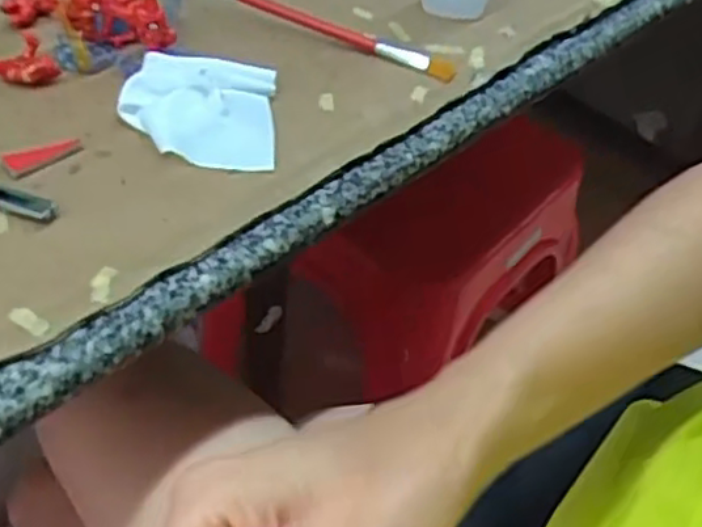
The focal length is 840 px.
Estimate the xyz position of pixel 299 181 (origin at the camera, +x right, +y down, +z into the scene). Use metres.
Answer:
(-0.027, -0.044, 0.446)

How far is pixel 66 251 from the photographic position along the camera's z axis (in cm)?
40.7

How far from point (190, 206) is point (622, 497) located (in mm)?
250

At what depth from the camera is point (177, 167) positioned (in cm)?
44.2

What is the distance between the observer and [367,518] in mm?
220

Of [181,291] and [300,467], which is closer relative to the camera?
[300,467]

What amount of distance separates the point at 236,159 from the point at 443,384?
0.220 meters

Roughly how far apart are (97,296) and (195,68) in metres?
0.152

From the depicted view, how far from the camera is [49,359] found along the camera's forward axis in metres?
0.373

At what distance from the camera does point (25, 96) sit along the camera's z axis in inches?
18.93

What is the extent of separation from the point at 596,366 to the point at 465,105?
0.241m

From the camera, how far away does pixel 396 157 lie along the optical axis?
1.561 ft

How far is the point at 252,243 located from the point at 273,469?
0.204m

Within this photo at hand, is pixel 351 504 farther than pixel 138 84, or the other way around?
pixel 138 84

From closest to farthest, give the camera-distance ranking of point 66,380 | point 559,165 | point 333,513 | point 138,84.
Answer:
1. point 333,513
2. point 66,380
3. point 138,84
4. point 559,165

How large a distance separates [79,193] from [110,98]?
78 millimetres

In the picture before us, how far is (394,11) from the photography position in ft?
1.823

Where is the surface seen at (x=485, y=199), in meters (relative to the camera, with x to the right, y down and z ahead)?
(0.128, -0.060, 0.791)

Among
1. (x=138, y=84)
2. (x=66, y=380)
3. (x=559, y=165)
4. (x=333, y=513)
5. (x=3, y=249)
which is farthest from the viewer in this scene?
(x=559, y=165)

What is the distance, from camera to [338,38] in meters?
0.526

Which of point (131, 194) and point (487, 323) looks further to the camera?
point (487, 323)

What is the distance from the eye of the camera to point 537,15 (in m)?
0.563

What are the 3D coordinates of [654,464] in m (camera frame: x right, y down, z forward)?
(0.139, 0.092, 0.384)
